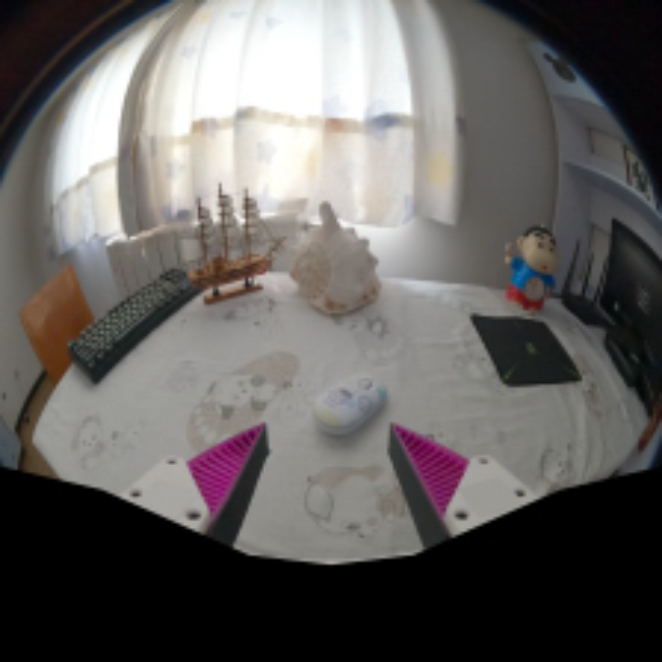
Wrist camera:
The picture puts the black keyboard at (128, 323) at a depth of 0.362 m.
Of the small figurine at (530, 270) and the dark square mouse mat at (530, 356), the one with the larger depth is the small figurine.
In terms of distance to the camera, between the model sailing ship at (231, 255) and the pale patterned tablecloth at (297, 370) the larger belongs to the model sailing ship.
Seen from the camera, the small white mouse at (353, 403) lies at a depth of 0.284 m.
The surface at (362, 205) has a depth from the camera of 0.657 m.
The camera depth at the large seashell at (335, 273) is 0.457 m.
